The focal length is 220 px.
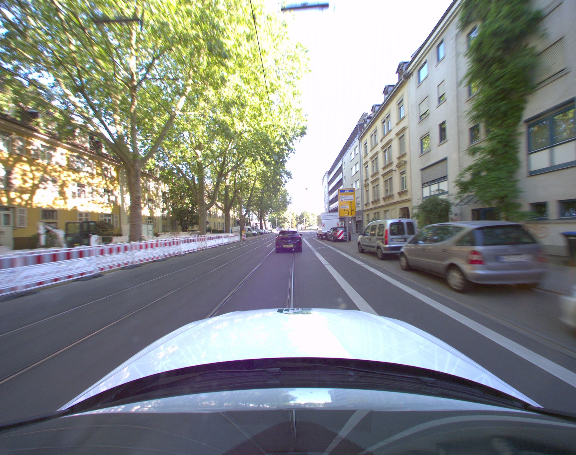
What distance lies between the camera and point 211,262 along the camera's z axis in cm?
1036

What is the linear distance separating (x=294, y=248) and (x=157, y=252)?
871 centimetres

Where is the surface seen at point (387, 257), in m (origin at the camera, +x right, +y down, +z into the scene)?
(3.98, 1.28, 9.01)

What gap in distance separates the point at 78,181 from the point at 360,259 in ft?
94.3

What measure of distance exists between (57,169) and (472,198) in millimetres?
33491

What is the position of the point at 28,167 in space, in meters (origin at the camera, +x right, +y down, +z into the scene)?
(-22.12, -4.83, 18.07)

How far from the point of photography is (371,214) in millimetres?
29000

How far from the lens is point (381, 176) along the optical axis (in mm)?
25571

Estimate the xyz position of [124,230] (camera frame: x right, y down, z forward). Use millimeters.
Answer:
(-20586, 511, 26527)

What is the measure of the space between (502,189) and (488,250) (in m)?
7.30

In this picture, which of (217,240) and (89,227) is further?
(217,240)

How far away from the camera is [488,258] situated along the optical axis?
4515mm

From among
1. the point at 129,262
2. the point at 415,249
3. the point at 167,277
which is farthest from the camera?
the point at 129,262

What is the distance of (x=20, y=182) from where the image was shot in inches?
691

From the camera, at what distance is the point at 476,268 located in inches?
179

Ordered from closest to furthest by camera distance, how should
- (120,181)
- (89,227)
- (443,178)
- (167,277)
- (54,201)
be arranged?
(167,277), (89,227), (443,178), (54,201), (120,181)

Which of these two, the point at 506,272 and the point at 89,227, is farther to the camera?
the point at 89,227

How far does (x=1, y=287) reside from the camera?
6.42 m

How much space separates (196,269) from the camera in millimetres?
8587

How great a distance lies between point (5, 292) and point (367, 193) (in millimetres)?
31709

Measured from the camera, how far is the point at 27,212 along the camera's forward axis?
17.9 metres

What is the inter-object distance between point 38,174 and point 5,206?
3.67 m

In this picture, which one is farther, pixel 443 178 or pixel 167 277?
pixel 443 178
